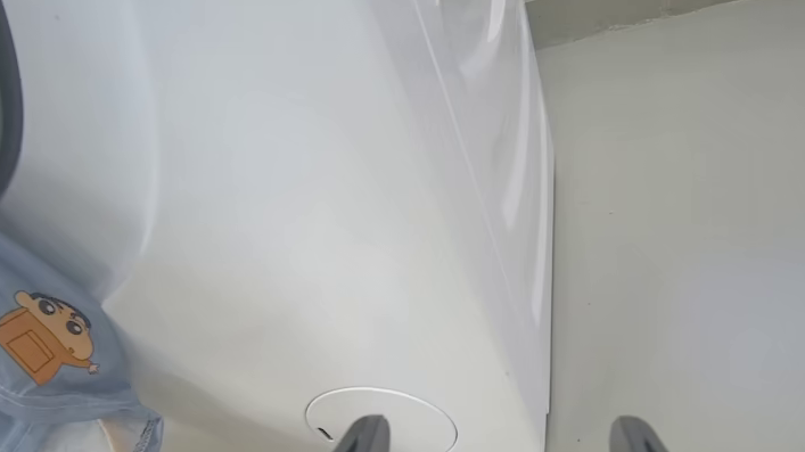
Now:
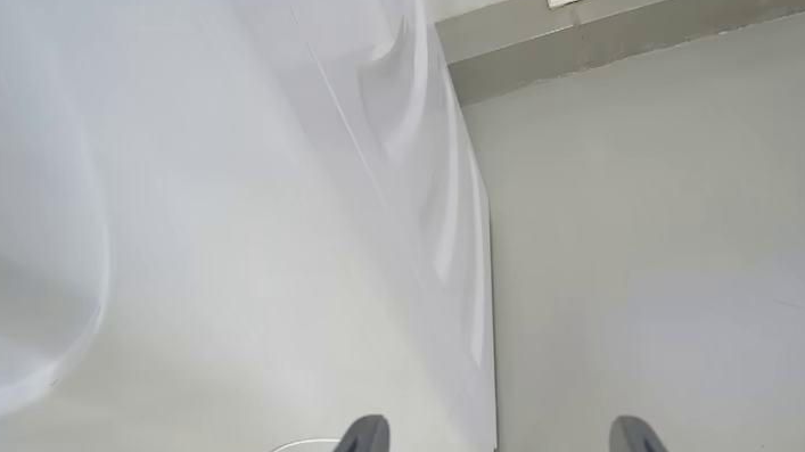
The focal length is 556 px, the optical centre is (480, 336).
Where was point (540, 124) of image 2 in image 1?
[612, 74]
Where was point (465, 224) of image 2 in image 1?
[531, 173]
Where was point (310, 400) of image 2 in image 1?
[361, 347]
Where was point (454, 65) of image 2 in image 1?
[531, 4]
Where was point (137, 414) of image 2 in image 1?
[180, 349]
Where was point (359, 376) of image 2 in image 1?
[416, 325]
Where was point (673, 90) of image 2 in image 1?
[763, 43]
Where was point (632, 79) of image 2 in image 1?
[717, 29]
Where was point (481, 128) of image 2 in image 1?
[553, 74]
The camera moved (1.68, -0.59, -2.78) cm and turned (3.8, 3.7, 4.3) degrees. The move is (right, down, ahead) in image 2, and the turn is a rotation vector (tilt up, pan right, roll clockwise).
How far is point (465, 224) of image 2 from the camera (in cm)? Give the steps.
In image 1: (531, 173)
Lens distortion: small
Without the rotation = (531, 173) rotated by (-3.8, -3.7, -4.3) degrees = (484, 211)
Disparity in x = 484 − 465 = 19 px
Pixels from centre = 484 − 480 = 4 px
Depth = (focal length × move right − pixels from centre × move ahead) / disparity = (556 × 1.68 − 4 × (-2.78)) / 19 = (934.08 − (-11.12)) / 19 = 945.2 / 19 = 49.7 cm
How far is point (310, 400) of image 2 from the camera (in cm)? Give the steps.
In image 1: (361, 347)
Lens distortion: small
Without the rotation = (361, 347) rotated by (-3.8, -3.7, -4.3) degrees = (325, 395)
Disparity in x = 325 − 310 = 15 px
Pixels from centre = 325 − 480 = -155 px
Depth = (focal length × move right − pixels from centre × move ahead) / disparity = (556 × 1.68 − (-155) × (-2.78)) / 15 = (934.08 − 430.9) / 15 = 503.18 / 15 = 33.5 cm
